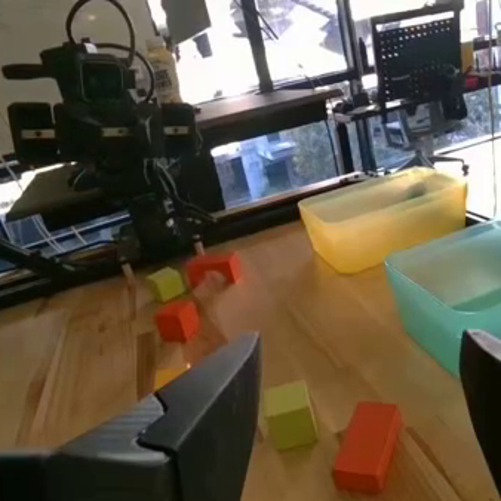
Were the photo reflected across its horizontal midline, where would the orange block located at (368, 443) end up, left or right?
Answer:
Right.
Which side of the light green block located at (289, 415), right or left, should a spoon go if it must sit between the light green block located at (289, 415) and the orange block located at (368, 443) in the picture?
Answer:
Right.
